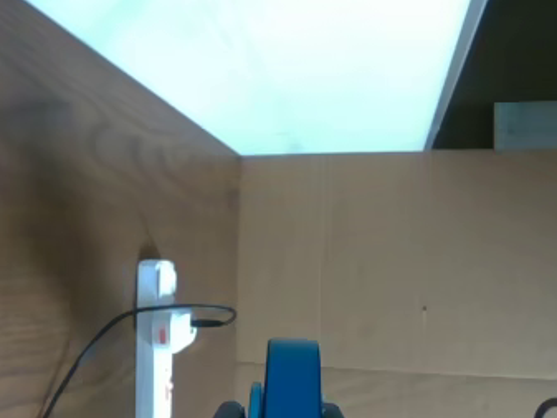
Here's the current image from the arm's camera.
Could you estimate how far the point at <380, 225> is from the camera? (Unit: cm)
101 centimeters
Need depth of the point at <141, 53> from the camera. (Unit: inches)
22 inches
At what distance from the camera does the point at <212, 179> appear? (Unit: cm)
91 centimeters
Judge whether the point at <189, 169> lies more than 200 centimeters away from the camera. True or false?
false
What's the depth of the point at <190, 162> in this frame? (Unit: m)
0.82 meters
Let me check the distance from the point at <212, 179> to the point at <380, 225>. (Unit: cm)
33 centimeters
